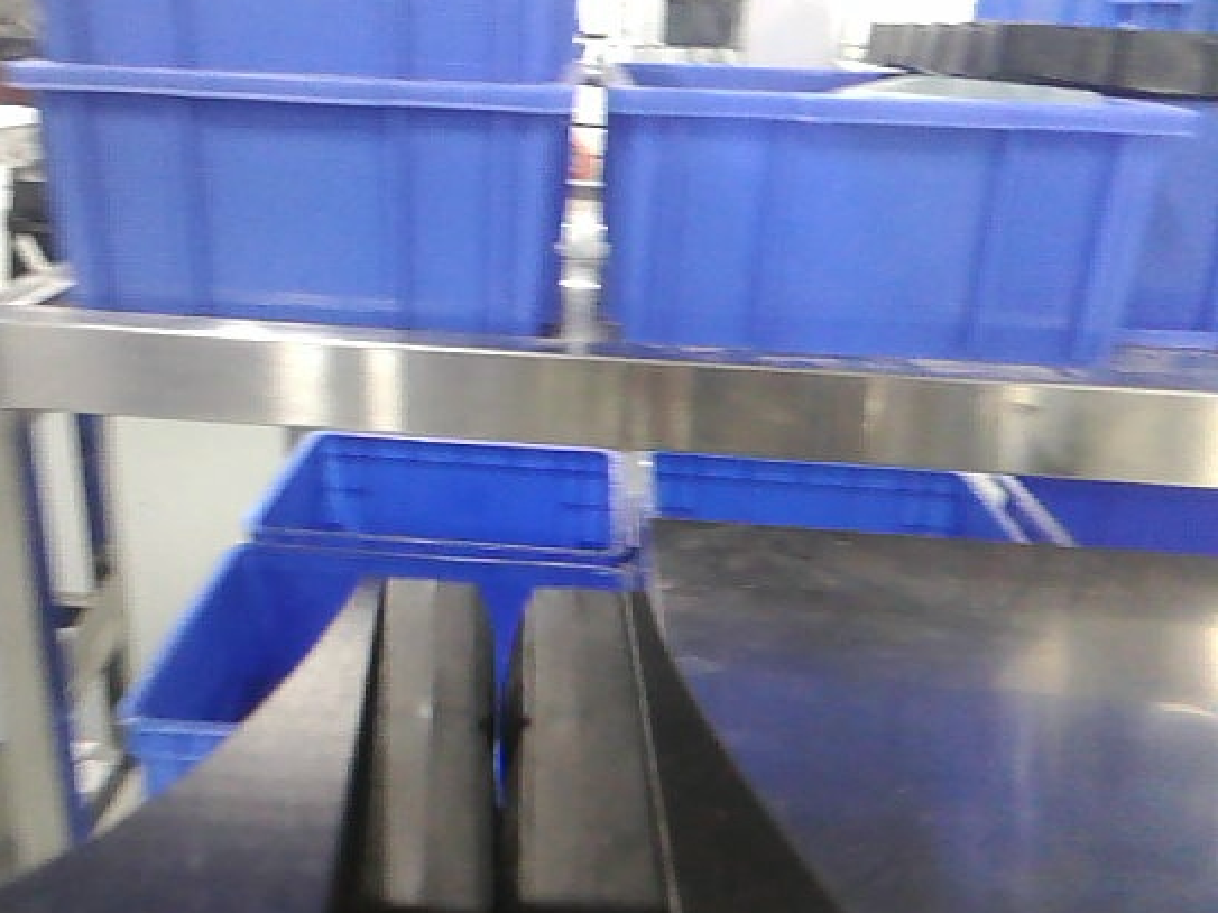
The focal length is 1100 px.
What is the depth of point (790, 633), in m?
0.60
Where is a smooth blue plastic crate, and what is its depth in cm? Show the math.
Location: (447, 5)
Edge pixels: (43, 5), (575, 5)
Apparent size = 575 − 43 = 532 px
Actual size ≈ 34.7 cm
Distance from the camera = focal length × actual size / apparent size = 1100 × 34.7 / 532 = 71.7 cm
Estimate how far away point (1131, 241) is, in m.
0.70
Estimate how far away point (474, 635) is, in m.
0.11
